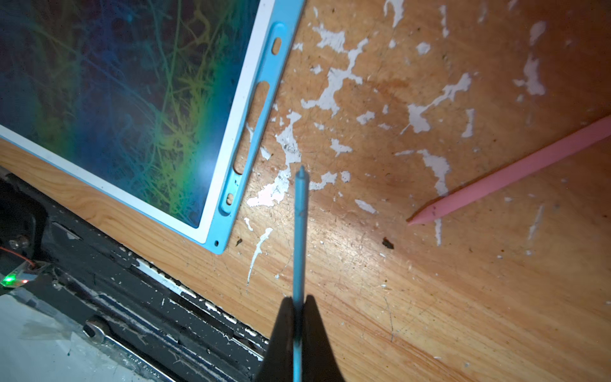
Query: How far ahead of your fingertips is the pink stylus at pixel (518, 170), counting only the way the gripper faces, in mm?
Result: About 47mm.
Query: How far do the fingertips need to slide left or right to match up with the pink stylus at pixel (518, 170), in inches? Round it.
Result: Right by 5in.
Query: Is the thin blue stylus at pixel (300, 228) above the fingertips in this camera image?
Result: Yes.
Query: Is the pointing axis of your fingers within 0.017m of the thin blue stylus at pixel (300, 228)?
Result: No.
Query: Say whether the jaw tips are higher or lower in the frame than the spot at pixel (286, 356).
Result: Higher.
